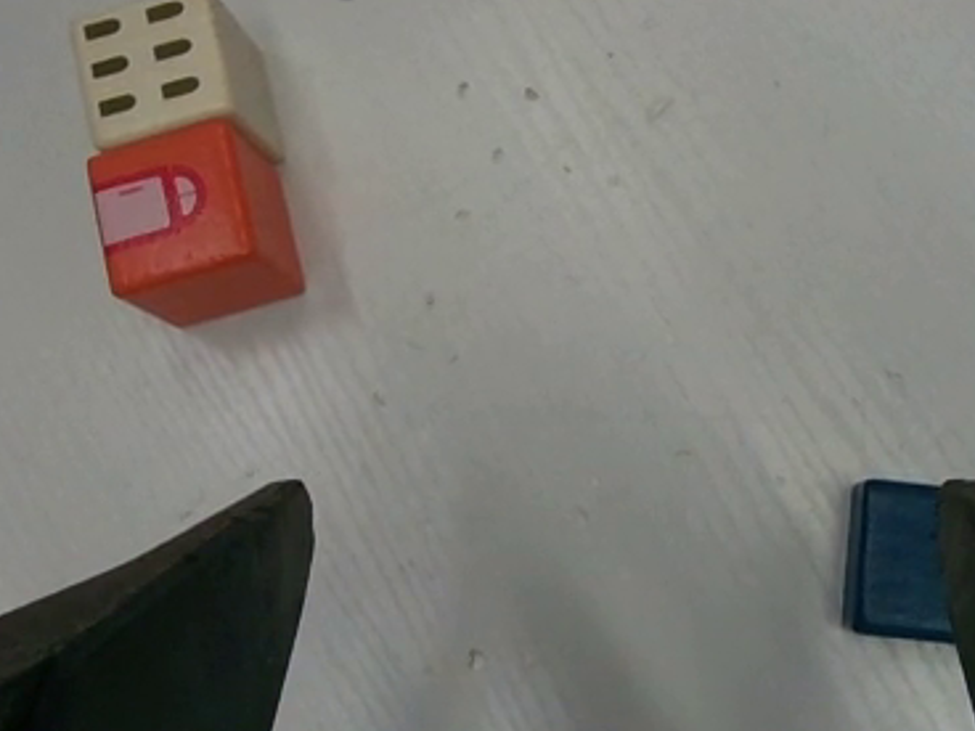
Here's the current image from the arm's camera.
1. If someone pokes the left side of the blue block near column 896, row 591 from the camera's perspective, does it slide farther or closer with respect to the orange cube near column 189, row 207?
farther
2. With the origin at the orange cube near column 189, row 207 and x increasing to the left in the image, is the blue block near column 896, row 591's x coordinate negative or positive?
negative
